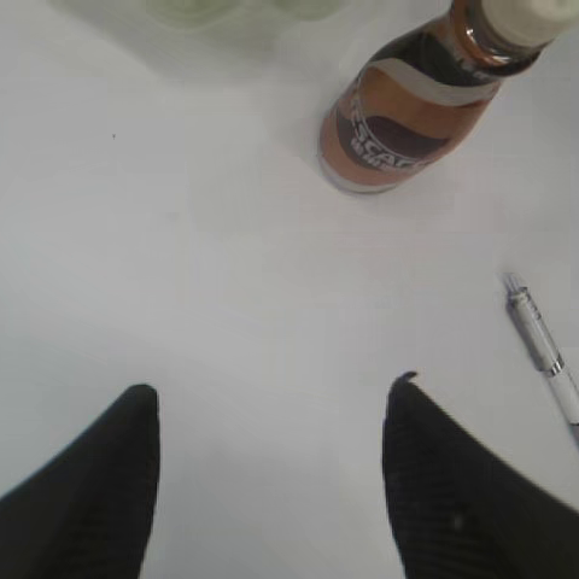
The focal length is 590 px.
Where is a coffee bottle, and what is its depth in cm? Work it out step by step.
Location: (419, 97)
Opposite edges: (402, 36), (482, 112)
Size in the image = √((482 - 402)² + (112 - 36)²) = 110 px
Actual size ≈ 4.6 cm
Depth = focal length × actual size / size in the image = 590 × 4.6 / 110 = 24.7 cm
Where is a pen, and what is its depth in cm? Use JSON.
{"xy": [525, 314], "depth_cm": 34.7}
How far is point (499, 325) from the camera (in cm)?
35.2
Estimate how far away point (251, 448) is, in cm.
31.3
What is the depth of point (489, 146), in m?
0.37
